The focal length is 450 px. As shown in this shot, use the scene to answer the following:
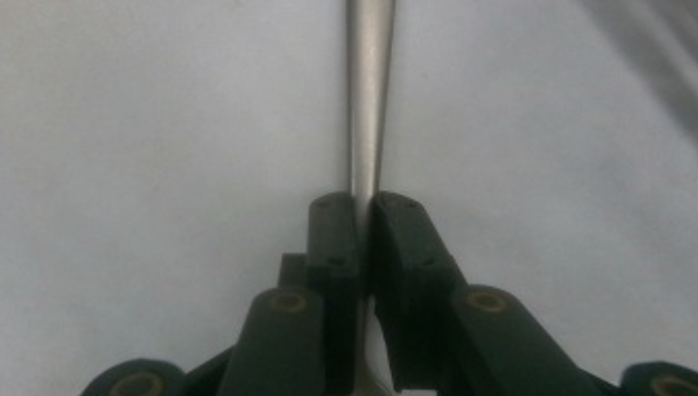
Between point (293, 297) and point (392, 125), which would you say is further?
point (392, 125)

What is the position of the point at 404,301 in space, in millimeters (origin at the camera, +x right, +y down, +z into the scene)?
(9, 16, 72)

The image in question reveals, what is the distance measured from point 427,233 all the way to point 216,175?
0.056 meters

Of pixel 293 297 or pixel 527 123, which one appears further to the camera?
pixel 527 123

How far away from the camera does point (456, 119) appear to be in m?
0.110

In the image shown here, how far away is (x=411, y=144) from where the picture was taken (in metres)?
0.111

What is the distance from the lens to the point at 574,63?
110mm

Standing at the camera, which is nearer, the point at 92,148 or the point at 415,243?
the point at 415,243

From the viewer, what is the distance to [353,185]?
0.102 m

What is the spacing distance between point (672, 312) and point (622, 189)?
0.108ft

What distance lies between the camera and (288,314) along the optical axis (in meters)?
0.066

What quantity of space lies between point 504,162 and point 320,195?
0.149 feet

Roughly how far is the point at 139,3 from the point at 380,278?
0.087 m

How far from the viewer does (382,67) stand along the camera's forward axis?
0.340ft

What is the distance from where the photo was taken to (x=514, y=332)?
6.2 cm

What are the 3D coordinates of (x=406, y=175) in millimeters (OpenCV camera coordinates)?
(14, -5, 108)

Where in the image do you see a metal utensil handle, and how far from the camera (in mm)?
[371, 75], 103 mm

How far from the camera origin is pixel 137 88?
4.26 inches
